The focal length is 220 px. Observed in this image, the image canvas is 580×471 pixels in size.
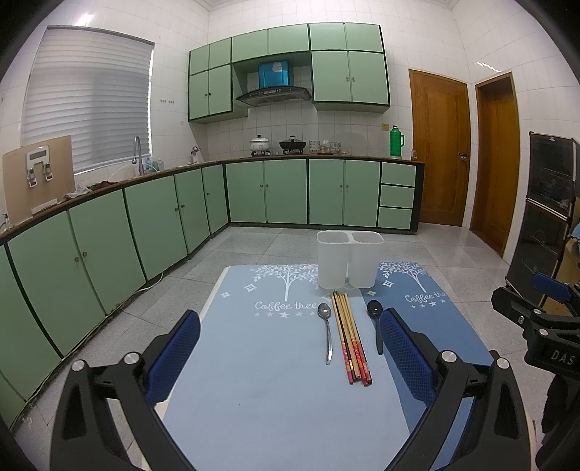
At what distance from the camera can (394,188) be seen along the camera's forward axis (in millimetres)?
2010

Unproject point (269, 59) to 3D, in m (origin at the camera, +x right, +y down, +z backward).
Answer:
(-0.232, -2.122, -1.848)

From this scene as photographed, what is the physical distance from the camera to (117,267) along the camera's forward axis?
1.100m

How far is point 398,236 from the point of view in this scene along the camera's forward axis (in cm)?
214.5

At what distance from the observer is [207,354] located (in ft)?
1.121

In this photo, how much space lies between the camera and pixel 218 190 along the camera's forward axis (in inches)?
89.41

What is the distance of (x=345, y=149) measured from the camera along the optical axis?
245.6cm

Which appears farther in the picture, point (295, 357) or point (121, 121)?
point (121, 121)

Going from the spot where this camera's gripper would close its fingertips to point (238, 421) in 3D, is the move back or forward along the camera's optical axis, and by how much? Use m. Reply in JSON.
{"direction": "forward", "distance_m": 0.099}

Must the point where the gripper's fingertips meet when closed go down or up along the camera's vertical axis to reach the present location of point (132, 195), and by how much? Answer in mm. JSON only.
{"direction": "up", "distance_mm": 375}

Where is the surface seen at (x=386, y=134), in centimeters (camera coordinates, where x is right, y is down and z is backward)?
(117.0, -134.9, -225.7)

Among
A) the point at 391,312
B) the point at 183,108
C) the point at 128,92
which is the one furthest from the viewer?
the point at 183,108

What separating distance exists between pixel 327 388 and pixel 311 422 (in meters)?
0.064

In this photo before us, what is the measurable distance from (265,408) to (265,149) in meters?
2.516

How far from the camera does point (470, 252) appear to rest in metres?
1.727

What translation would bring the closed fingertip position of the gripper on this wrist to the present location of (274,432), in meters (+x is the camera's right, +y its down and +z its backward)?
(-0.020, 0.211, -0.086)

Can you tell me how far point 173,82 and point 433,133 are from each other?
321.9 centimetres

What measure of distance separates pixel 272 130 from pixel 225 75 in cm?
95.4

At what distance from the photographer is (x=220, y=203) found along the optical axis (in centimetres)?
233.5

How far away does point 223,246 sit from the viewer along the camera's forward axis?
2.076 meters

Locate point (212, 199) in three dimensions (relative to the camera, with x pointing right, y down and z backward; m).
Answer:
(-0.802, -0.487, -2.161)

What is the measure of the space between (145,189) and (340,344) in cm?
153.7

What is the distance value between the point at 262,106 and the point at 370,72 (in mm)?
1418

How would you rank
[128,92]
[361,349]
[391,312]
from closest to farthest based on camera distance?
[391,312]
[361,349]
[128,92]

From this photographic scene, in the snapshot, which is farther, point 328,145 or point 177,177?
point 328,145

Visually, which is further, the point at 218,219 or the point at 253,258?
the point at 218,219

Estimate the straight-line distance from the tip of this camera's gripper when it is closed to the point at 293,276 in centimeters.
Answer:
44.8
